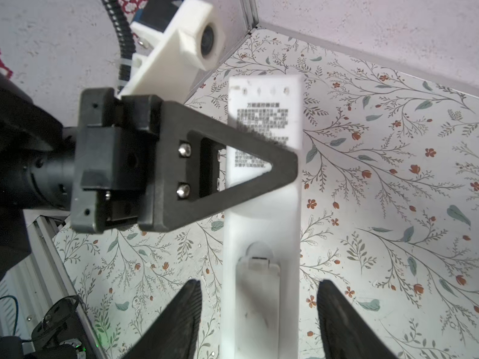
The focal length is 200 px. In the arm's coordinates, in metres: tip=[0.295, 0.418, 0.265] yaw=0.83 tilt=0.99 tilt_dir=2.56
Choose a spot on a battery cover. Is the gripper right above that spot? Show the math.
Battery cover: at (257, 301)
Going straight down, the gripper lands at: (268, 291)
Error right in the image: about -0.007 m
Error up in the image: about -0.005 m
Image right, in the arm's axes = (cos(yaw), sin(yaw)) = (cos(0.83), sin(0.83)) = (0.675, 0.738)
Image up, in the arm's axes = (-sin(yaw), cos(yaw)) = (-0.738, 0.675)
Move = error right * image right + error up * image up = -0.007 * (0.675, 0.738) + (-0.005) * (-0.738, 0.675) = (-0.001, -0.009) m
New position = tip + move = (0.295, 0.418) + (-0.001, -0.009) = (0.294, 0.409) m
Distance to move = sqrt((-0.001)^2 + (-0.009)^2) = 0.009 m
Lined up (within 0.02 m)? 0.009 < 0.02, so yes
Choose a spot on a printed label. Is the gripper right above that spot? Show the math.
Printed label: at (263, 123)
Going straight down, the gripper lands at: (268, 291)
Error right in the image: about 0.007 m, after correcting for the viewing angle (in raw pixels, the point is left of the landing spot)
Error up in the image: about 0.085 m
Image right, in the arm's axes = (cos(yaw), sin(yaw)) = (cos(0.83), sin(0.83)) = (0.675, 0.738)
Image up, in the arm's axes = (-sin(yaw), cos(yaw)) = (-0.738, 0.675)
Move = error right * image right + error up * image up = 0.007 * (0.675, 0.738) + 0.085 * (-0.738, 0.675) = (-0.058, 0.063) m
New position = tip + move = (0.295, 0.418) + (-0.058, 0.063) = (0.237, 0.481) m
Distance to move = sqrt((-0.058)^2 + 0.063^2) = 0.086 m
Lined up (within 0.02 m)? 0.086 >= 0.02, so no
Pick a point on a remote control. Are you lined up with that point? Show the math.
Remote control: at (263, 212)
Going straight down, the gripper lands at: (268, 291)
Error right in the image: about 0.001 m
Error up in the image: about 0.039 m
Image right, in the arm's axes = (cos(yaw), sin(yaw)) = (cos(0.83), sin(0.83)) = (0.675, 0.738)
Image up, in the arm's axes = (-sin(yaw), cos(yaw)) = (-0.738, 0.675)
Move = error right * image right + error up * image up = 0.001 * (0.675, 0.738) + 0.039 * (-0.738, 0.675) = (-0.028, 0.027) m
New position = tip + move = (0.295, 0.418) + (-0.028, 0.027) = (0.267, 0.445) m
Distance to move = sqrt((-0.028)^2 + 0.027^2) = 0.039 m
Lined up (within 0.02 m)? 0.039 >= 0.02, so no
